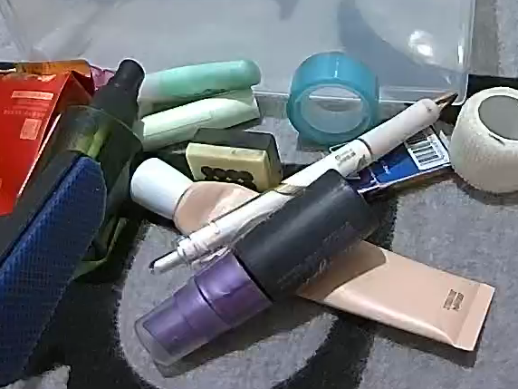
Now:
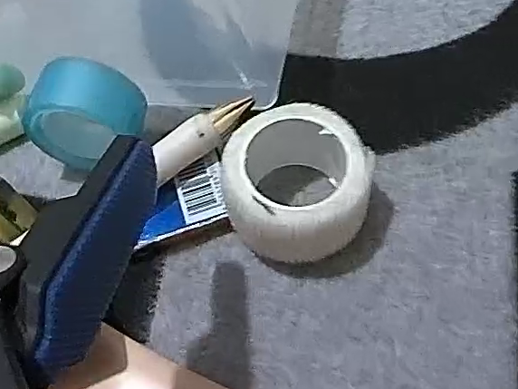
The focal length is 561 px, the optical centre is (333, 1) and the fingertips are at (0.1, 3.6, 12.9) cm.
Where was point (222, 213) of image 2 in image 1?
[445, 163]
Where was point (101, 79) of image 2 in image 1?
[359, 71]
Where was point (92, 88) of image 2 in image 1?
[354, 74]
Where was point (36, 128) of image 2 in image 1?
[297, 104]
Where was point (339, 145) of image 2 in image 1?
out of view
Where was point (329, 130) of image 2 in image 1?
out of view
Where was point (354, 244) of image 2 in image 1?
out of view
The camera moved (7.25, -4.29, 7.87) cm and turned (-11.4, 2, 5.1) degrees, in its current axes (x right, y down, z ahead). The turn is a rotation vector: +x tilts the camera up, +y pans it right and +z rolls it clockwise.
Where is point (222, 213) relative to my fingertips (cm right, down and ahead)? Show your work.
Match in image 1: (445, 163)
Lens distortion: large, but it mostly cancels out here
Without the rotation = (445, 163) rotated by (11.4, -2, -5.1) degrees = (430, 38)
Parallax in x = 430 − 222 = 208 px
Pixels from centre = 430 − 333 = 97 px
Depth = (focal length × move right − pixels from centre × move ahead) / parallax = (561 × 7.25 − 97 × 7.87) / 208 = (4067.25 − 763.39) / 208 = 3303.86 / 208 = 15.9 cm
Right of the camera ≈ -3.4 cm
Down from the camera ≈ 6.4 cm
Offset = (right, down, depth) − fingertips = (-3.4, 6.4, 15.9) − (0.1, 3.6, 12.9) = (-3.5, 2.8, 3.0) cm
Is that point where the fingertips would close? no
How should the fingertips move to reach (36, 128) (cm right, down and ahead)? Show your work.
Match in image 1: (297, 104)
Lens distortion: too large to triangulate
Depth by eye ≈ 15.5 cm
Right of the camera ≈ -9.3 cm
Down from the camera ≈ 4.0 cm
Offset = (right, down, depth) − fingertips = (-9.3, 4.0, 15.5) − (0.1, 3.6, 12.9) = (-9.4, 0.4, 2.6) cm
Is that point where the fingertips would close? no
